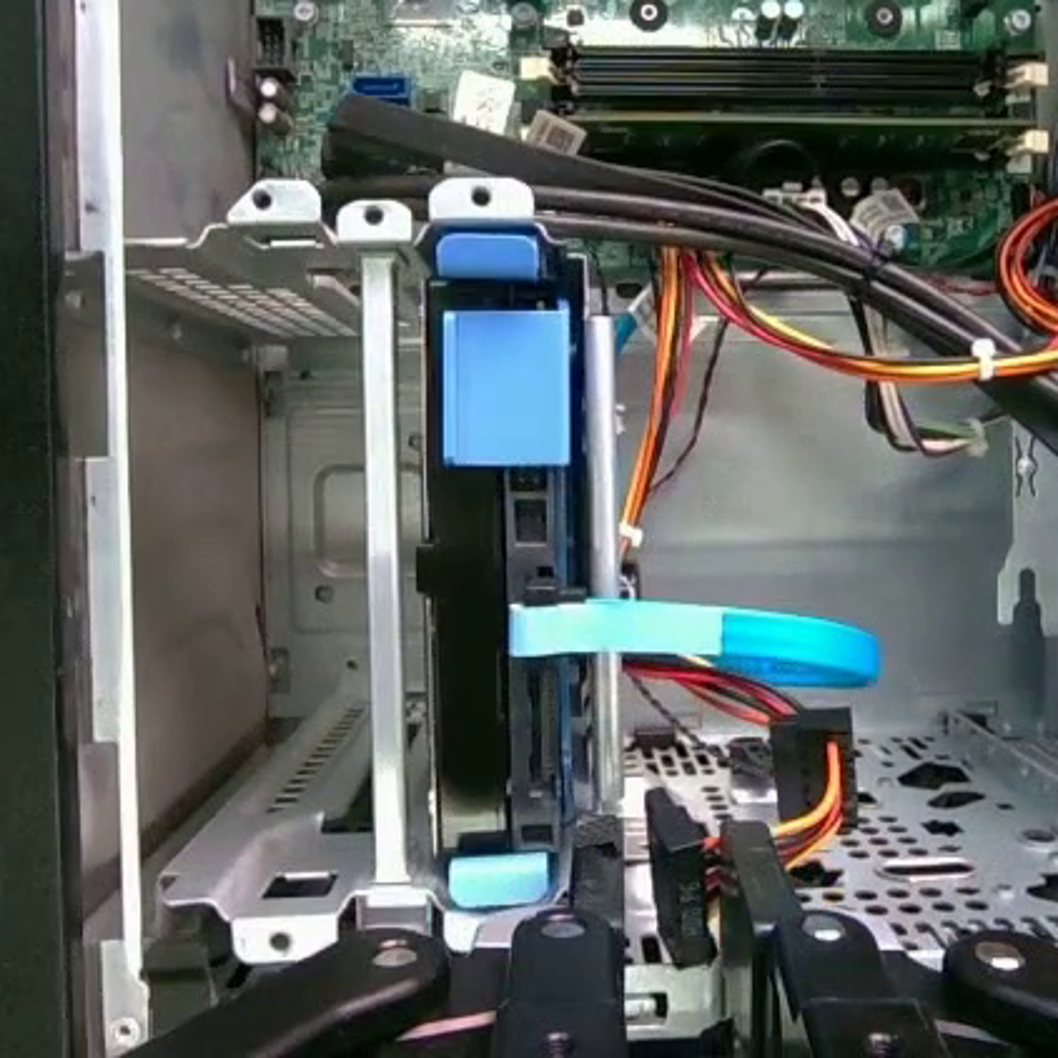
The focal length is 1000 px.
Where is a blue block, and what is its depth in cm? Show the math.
Location: (507, 357)
Opposite edges: (506, 312), (506, 465)
Apparent span = 465 − 312 = 153 px
Physical span ≈ 2.5 cm
Depth = focal length × physical span ÷ apparent span = 1000 × 2.5 ÷ 153 = 16.3 cm
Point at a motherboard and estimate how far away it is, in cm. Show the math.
Location: (753, 18)
Opposite edges: (254, 63), (1031, 63)
Apparent span = 1031 − 254 = 777 px
Physical span ≈ 23.4 cm
Depth = focal length × physical span ÷ apparent span = 1000 × 23.4 ÷ 777 = 30.1 cm
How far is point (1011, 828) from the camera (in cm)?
24.2
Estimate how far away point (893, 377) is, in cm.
23.4
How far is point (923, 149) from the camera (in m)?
0.30
